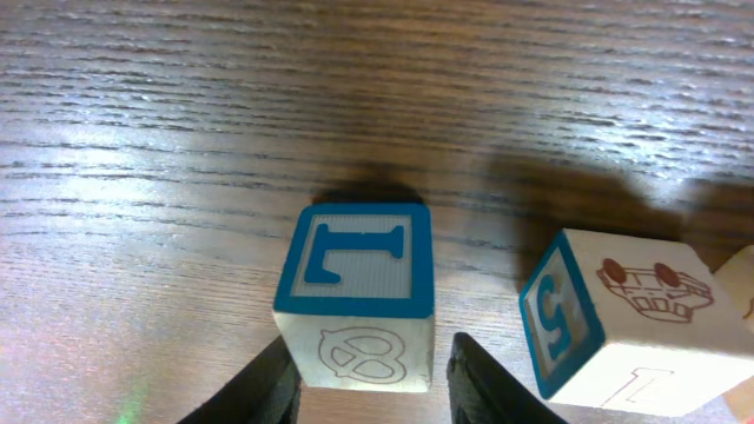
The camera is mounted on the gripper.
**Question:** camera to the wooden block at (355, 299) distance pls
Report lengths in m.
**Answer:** 0.072 m

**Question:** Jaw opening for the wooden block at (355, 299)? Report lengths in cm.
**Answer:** 3.0 cm

